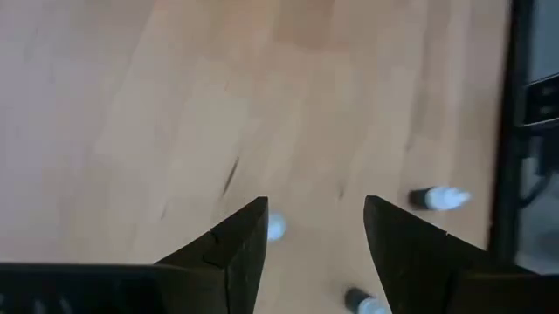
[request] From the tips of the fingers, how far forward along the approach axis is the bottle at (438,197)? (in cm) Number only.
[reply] 8.9
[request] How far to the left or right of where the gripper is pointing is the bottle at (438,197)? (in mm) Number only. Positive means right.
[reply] 104
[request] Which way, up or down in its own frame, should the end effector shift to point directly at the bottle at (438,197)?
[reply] down
